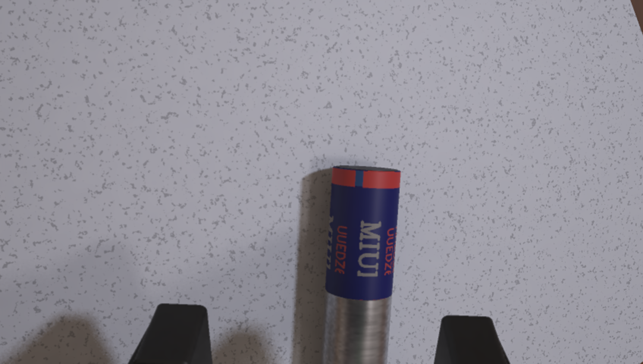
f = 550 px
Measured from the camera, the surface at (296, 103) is 17 cm away.
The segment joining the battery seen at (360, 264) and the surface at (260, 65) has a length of 7 cm.
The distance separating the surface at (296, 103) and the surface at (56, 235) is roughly 8 cm.
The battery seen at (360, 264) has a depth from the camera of 16 cm.
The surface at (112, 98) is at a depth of 15 cm.
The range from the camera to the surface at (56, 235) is 15 cm.
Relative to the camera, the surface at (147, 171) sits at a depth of 16 cm.
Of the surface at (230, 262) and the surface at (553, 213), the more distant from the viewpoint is the surface at (553, 213).
